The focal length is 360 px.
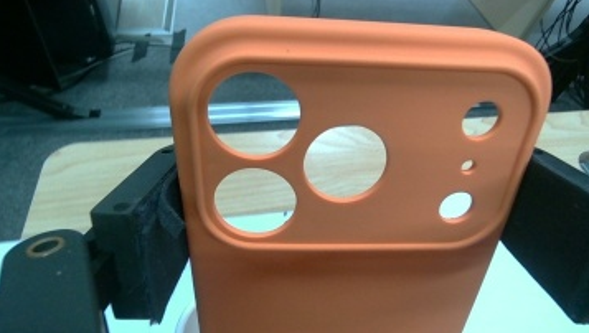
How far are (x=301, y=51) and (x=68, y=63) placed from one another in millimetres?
1479

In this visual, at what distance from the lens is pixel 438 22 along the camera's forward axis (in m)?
1.78

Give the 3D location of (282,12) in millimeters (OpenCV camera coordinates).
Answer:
(-54, -731, 1674)

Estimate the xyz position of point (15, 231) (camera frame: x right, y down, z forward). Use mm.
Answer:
(-714, 167, 942)

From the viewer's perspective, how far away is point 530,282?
10.64 inches

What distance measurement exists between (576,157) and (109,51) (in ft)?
4.65

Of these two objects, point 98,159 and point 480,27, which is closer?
point 98,159

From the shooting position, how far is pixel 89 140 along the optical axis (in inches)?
44.35

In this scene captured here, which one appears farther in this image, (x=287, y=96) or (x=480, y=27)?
(x=480, y=27)

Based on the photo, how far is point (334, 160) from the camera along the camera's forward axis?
348mm

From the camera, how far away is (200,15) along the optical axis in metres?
1.57

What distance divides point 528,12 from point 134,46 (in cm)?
173.2

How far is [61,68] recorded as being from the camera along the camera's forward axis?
1.25 m

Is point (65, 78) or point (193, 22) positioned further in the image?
point (193, 22)

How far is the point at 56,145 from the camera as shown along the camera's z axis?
3.618 feet

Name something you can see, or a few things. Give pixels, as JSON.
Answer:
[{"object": "orange phone case", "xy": [362, 196]}]

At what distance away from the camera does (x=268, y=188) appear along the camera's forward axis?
32.0 cm

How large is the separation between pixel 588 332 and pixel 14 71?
1388 millimetres
